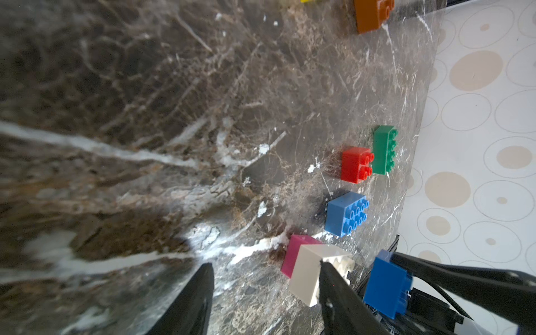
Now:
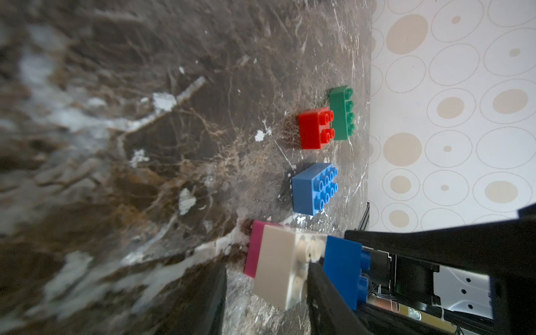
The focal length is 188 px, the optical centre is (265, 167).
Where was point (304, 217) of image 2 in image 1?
[331, 235]
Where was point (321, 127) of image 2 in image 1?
[360, 166]
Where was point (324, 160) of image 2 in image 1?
[358, 190]
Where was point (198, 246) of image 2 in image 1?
[261, 239]
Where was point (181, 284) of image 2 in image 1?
[249, 260]
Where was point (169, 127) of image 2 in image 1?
[262, 163]
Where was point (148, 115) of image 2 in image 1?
[255, 157]
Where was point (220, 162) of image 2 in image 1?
[283, 186]
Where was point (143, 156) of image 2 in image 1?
[248, 180]
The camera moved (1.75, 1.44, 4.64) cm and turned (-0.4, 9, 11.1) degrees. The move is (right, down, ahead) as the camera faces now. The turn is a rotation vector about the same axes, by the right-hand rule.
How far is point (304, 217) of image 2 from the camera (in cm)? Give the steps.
In image 1: (331, 235)
Lens distortion: small
Corrected for the turn = (331, 235) rotated by (0.4, -9, -11.1) degrees = (310, 220)
Disparity in x = 310 − 304 = 6 px, too small to triangulate
Estimated depth ≈ 19.6 cm
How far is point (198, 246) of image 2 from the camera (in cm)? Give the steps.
In image 1: (261, 239)
Lens distortion: small
Corrected for the turn = (261, 239) rotated by (0.4, -9, -11.1) degrees = (245, 240)
Disparity in x = 245 − 198 = 47 px
Pixels from centre = 245 − 265 = -20 px
Depth = (focal length × move right − pixels from centre × move ahead) ÷ disparity = (188 × 1.75 − (-20) × 4.64) ÷ 47 = (329 − (-92.8)) ÷ 47 = 421.8 ÷ 47 = 9.0 cm
